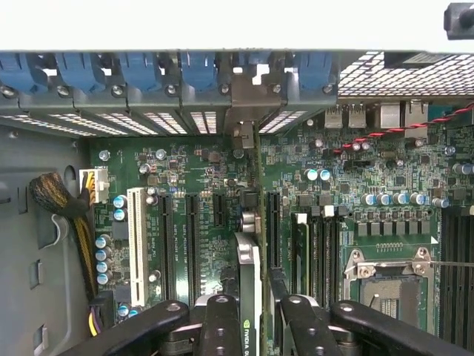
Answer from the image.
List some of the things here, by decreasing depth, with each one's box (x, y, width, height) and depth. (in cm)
cylindrical capacitor: [432, 198, 18, 10]; 22.8 cm
cylindrical capacitor: [410, 192, 14, 13]; 22.4 cm
cylindrical capacitor: [393, 193, 16, 12]; 22.3 cm
cylindrical capacitor: [361, 194, 14, 11]; 22.2 cm
cylindrical capacitor: [376, 194, 14, 11]; 22.1 cm
cylindrical capacitor: [304, 169, 14, 12]; 22.0 cm
black expansion slot: [266, 191, 15, 76]; 21.8 cm
black memory slot: [185, 194, 16, 113]; 21.6 cm
black expansion slot: [158, 194, 18, 106]; 21.5 cm
cylindrical capacitor: [95, 234, 16, 14]; 21.3 cm
cylindrical capacitor: [97, 271, 16, 14]; 21.3 cm
cylindrical capacitor: [95, 247, 17, 14]; 21.2 cm
cylindrical capacitor: [113, 195, 14, 13]; 21.2 cm
white PCI slot: [127, 188, 21, 118]; 20.7 cm
black yellow cable bundle: [30, 172, 67, 129]; 14.9 cm
blue plastic clip: [294, 52, 38, 38]; 10.1 cm
blue plastic clip: [181, 52, 37, 40]; 10.1 cm
blue plastic clip: [119, 52, 43, 40]; 9.9 cm
blue plastic clip: [55, 53, 51, 41]; 9.7 cm
blue plastic clip: [0, 53, 47, 41]; 9.6 cm

